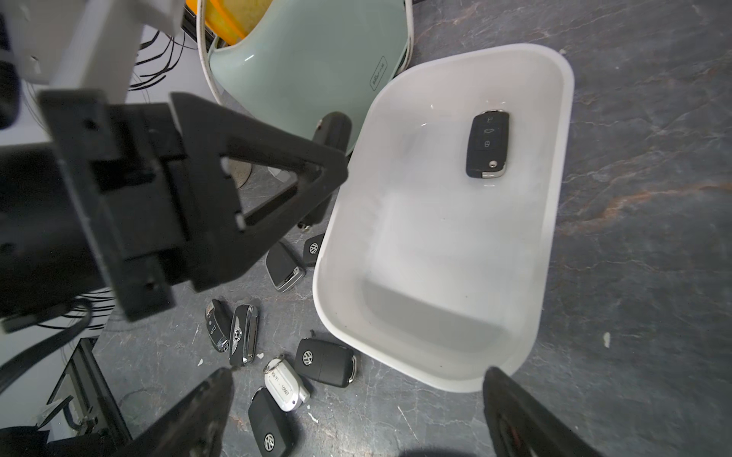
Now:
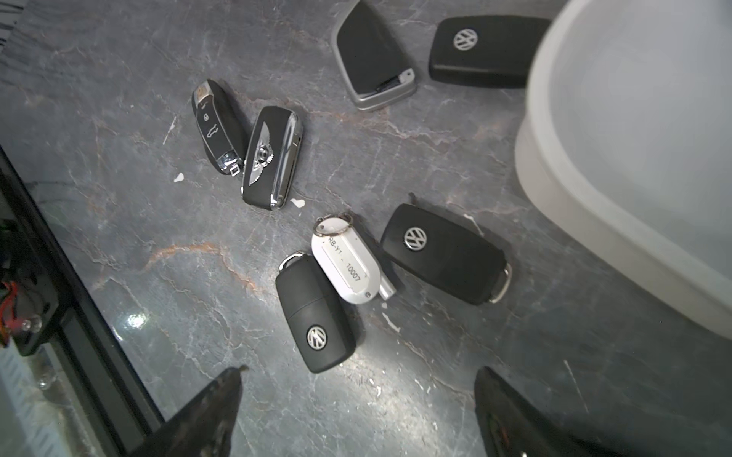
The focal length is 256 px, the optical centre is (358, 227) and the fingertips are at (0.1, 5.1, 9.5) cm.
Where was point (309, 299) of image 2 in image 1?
[263, 416]
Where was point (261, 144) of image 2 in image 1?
[235, 329]
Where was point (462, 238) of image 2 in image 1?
[327, 349]
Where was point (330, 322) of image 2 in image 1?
[275, 428]
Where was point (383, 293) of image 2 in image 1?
[302, 397]
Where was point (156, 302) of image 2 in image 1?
out of view
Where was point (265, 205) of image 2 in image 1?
[242, 364]
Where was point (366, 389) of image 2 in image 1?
out of view
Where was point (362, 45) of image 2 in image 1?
[277, 259]
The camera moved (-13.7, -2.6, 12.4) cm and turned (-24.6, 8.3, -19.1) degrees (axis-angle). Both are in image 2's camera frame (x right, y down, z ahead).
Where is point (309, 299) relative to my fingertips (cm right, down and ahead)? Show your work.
Same point in image 1: (263, 416)
Lens distortion: small
Without the rotation = (263, 416) rotated by (24.6, -8.3, 19.1) degrees = (203, 249)
Parallax in x = 203 − 309 = -106 px
Pixels from centre = 203 − 358 = -155 px
Depth = (focal length × move right − pixels from centre × move ahead) ÷ parallax = (256 × (-13.7) − (-155) × 12.4) ÷ (-106) = (-3507.2 − (-1922)) ÷ (-106) = -1585.2 ÷ (-106) = 15.0 cm
Right of the camera ≈ -2.8 cm
Down from the camera ≈ 3.9 cm
Offset = (right, down, depth) − fingertips = (-2.8, 3.9, 15.0) − (0.1, 5.1, 9.5) = (-2.9, -1.2, 5.5) cm
Between the fingers? no
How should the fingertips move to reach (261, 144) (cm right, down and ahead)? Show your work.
Same point in image 1: (235, 329)
Lens distortion: small
Without the rotation = (235, 329) rotated by (24.6, -8.3, 19.1) degrees = (182, 166)
Parallax in x = 182 − 261 = -79 px
Pixels from centre = 182 − 358 = -176 px
Depth = (focal length × move right − pixels from centre × move ahead) ÷ parallax = (256 × (-13.7) − (-176) × 12.4) ÷ (-79) = (-3507.2 − (-2182.4)) ÷ (-79) = -1324.8 ÷ (-79) = 16.8 cm
Right of the camera ≈ -6.3 cm
Down from the camera ≈ -5.1 cm
Offset = (right, down, depth) − fingertips = (-6.3, -5.1, 16.8) − (0.1, 5.1, 9.5) = (-6.4, -10.2, 7.3) cm
Between the fingers? no
